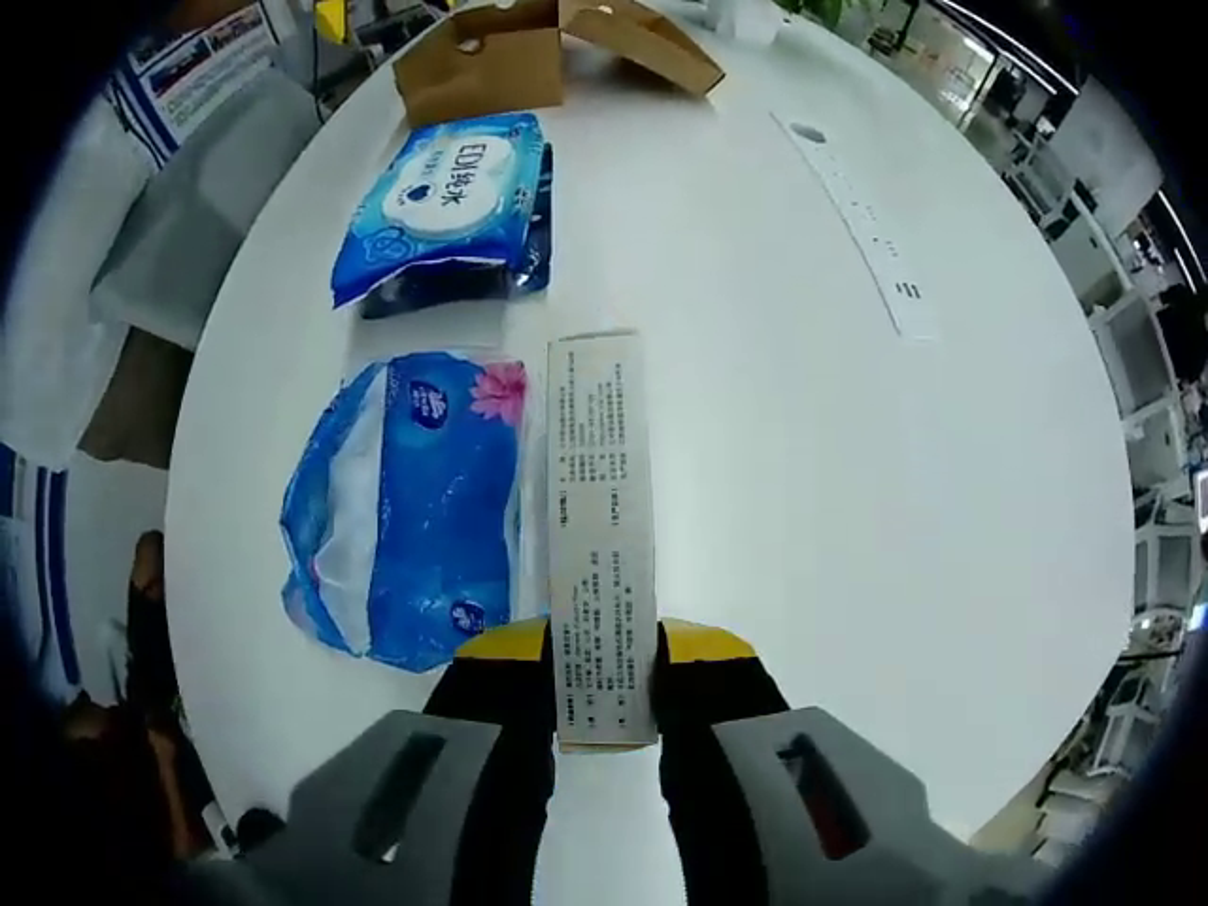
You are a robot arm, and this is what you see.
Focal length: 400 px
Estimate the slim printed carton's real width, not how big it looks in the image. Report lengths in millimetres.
27
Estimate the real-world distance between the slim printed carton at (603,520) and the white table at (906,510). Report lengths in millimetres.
180
